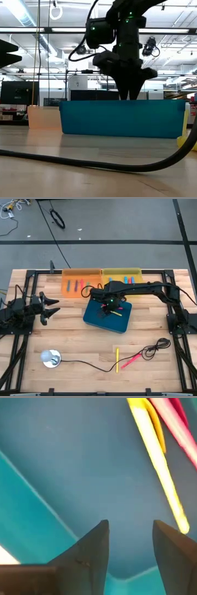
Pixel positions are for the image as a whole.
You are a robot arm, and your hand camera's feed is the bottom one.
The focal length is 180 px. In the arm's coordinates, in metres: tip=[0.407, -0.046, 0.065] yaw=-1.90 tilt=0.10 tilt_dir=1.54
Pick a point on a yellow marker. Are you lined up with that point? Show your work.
Yellow marker: at (161, 467)
Spot straight below the gripper: (132, 488)
Gap right in the image ≈ 0.024 m
Gap up in the image ≈ 0.024 m
Image right, in the arm's axes = (cos(yaw), sin(yaw)) = (cos(-1.90), sin(-1.90)) = (-0.323, -0.946)
Image up, in the arm's axes = (-sin(yaw), cos(yaw)) = (0.946, -0.323)
Move = gap right · image right + gap up · image up = 0.024 · (-0.323, -0.946) + 0.024 · (0.946, -0.323) = (0.015, -0.030) m
Goal = tip + move = (0.407, -0.046) + (0.015, -0.030) = (0.422, -0.076) m
Distance to move = √(0.015² + (-0.030)²) = 0.034 m
Lined up (within 0.02 m)? 0.034 ≥ 0.02, so no
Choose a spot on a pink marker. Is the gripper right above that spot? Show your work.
Pink marker: at (193, 458)
Spot straight below the gripper: (132, 488)
Gap right in the image ≈ 0.050 m
Gap up in the image ≈ 0.032 m
Image right, in the arm's axes = (cos(yaw), sin(yaw)) = (cos(-1.90), sin(-1.90)) = (-0.323, -0.946)
Image up, in the arm's axes = (-sin(yaw), cos(yaw)) = (0.946, -0.323)
Move = gap right · image right + gap up · image up = 0.050 · (-0.323, -0.946) + 0.032 · (0.946, -0.323) = (0.014, -0.058) m
Goal = tip + move = (0.407, -0.046) + (0.014, -0.058) = (0.421, -0.104) m
Distance to move = √(0.014² + (-0.058)²) = 0.060 m
Lined up (within 0.02 m)? 0.060 ≥ 0.02, so no
